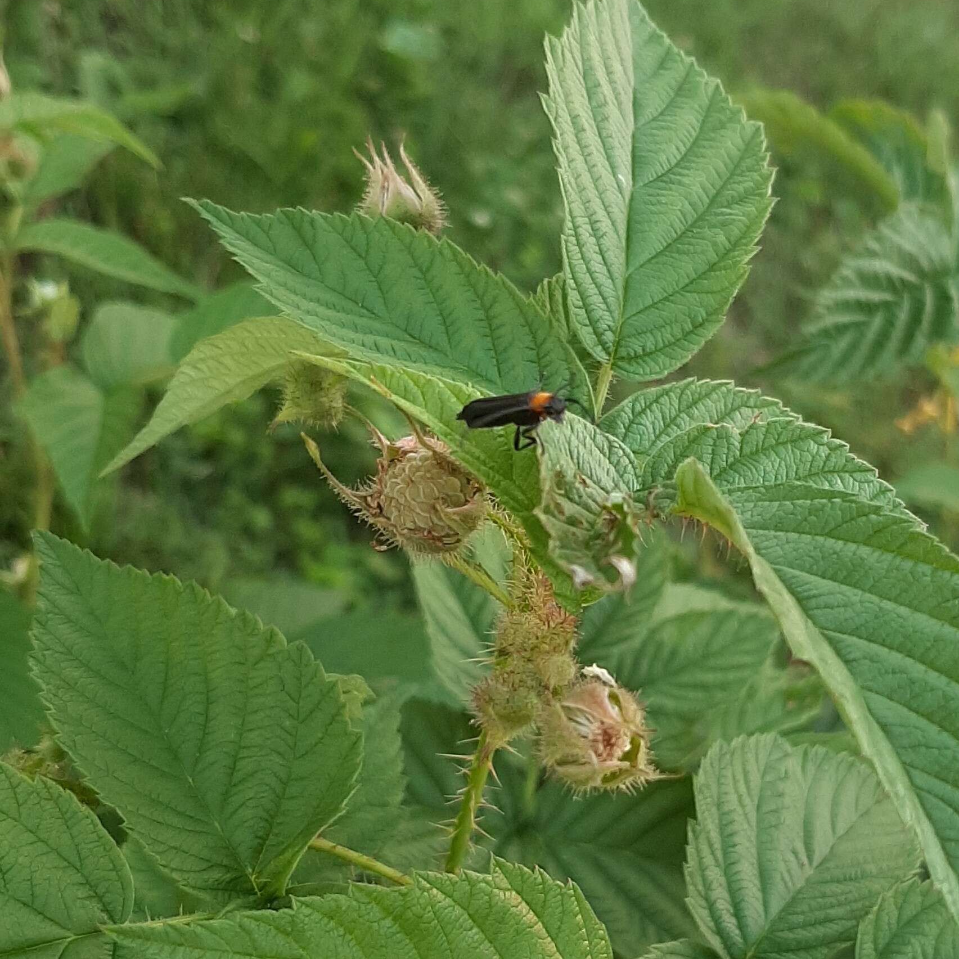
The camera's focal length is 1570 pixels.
Prompt: What is the Euclidean distance between the green serrated leaf at x=648, y=187 and the unripe green raspberry at x=415, y=496? No need to be exact. Say it as you would aloud.
Response: Forty-six millimetres.

Prompt: What is the Euclidean distance between the surface at x=685, y=229 and the surface at x=593, y=711? No need to be exact. Say it as you would aloud.
Response: Fifty-four millimetres.

Prompt: What is the Euclidean distance between the surface at x=327, y=326 and the surface at x=430, y=269? No need to be exact. Say it as you would aloud.
Response: Fourteen millimetres.

Prompt: how far away is the surface at x=685, y=229 from the camera in this shot
No need to be exact. Say it as you would aloud.
Response: One hundred seventy-four millimetres.

Prompt: How far off is the green serrated leaf at x=648, y=187 from whoever took this picture? No need to be exact. Say it as you would aloud.
Response: One hundred seventy-six millimetres.

